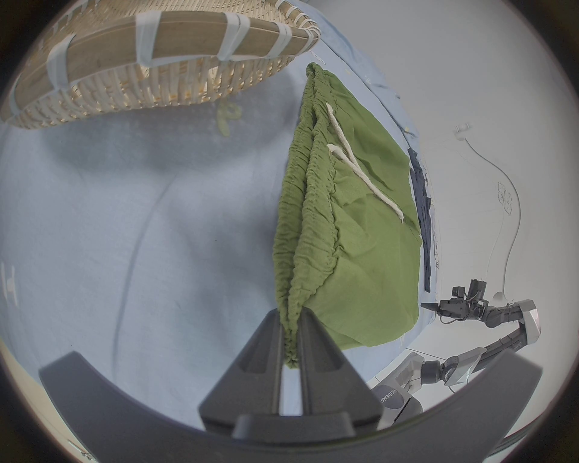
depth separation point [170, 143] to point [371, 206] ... 101 millimetres
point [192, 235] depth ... 84 millimetres
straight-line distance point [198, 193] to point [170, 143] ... 41 millimetres
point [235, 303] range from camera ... 93 millimetres
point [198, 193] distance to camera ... 89 millimetres
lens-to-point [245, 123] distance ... 115 millimetres
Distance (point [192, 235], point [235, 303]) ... 51 millimetres
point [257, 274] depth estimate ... 106 millimetres
